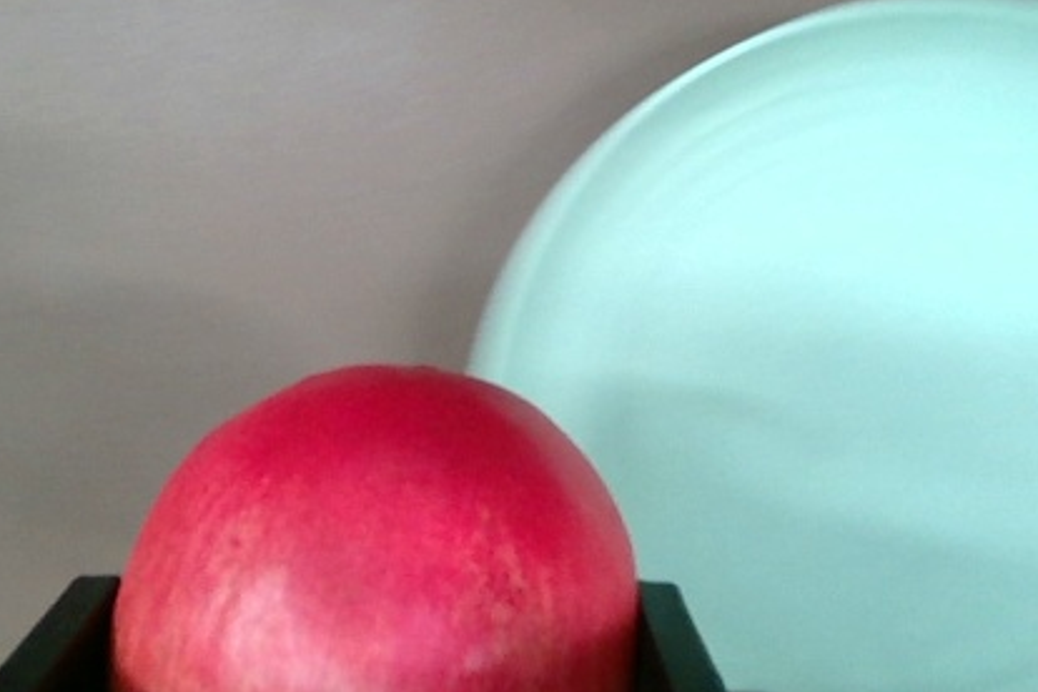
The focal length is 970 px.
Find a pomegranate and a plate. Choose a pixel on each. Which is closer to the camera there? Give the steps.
Pomegranate: pixel (377, 615), depth: about 12.1 cm
Plate: pixel (878, 314), depth: about 26.2 cm
Compare the depths: 12.1 < 26.2
Closer: pomegranate
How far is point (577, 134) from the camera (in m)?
0.270
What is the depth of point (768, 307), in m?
0.264
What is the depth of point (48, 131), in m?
0.289
